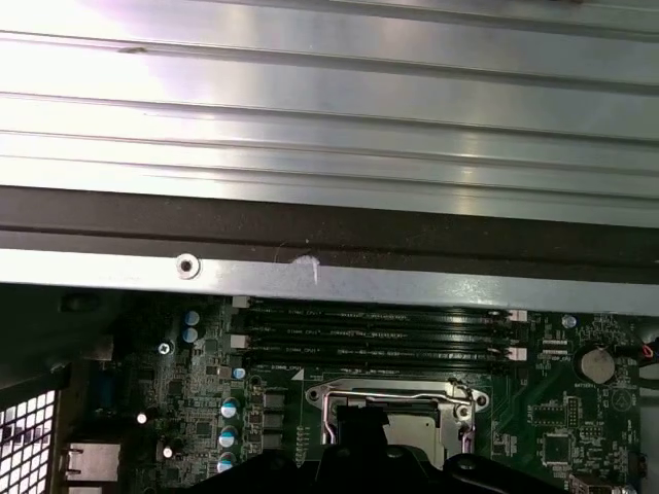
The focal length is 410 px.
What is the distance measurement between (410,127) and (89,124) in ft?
0.668

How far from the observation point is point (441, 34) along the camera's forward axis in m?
0.272

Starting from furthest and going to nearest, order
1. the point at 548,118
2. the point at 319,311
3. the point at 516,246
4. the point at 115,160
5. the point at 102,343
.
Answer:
the point at 548,118, the point at 115,160, the point at 319,311, the point at 102,343, the point at 516,246

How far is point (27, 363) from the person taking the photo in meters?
0.134

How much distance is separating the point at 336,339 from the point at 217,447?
0.280ft

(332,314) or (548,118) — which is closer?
(332,314)

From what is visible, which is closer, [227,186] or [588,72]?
[227,186]

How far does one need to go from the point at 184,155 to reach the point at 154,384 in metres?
0.137

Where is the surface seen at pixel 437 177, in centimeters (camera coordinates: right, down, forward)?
(7.0, -4.9, 26.4)

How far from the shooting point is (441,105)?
26.9 centimetres

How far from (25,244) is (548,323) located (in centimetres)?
24.8

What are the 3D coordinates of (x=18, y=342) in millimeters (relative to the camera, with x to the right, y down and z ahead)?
(-94, 27, 121)

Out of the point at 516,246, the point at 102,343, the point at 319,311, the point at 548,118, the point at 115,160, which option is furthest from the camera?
the point at 548,118

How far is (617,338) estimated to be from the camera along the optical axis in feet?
0.780

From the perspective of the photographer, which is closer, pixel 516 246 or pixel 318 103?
pixel 516 246

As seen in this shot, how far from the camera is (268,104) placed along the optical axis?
26.1 centimetres

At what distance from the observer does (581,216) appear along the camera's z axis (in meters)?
0.266

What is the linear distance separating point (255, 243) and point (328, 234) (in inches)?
0.56

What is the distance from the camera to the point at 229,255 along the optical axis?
7.9 cm

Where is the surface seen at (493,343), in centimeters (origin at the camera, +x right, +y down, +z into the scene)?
(9.2, 5.1, 22.7)

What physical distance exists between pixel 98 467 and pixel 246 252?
170 mm

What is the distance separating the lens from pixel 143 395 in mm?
217

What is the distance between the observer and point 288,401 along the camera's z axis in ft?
0.726
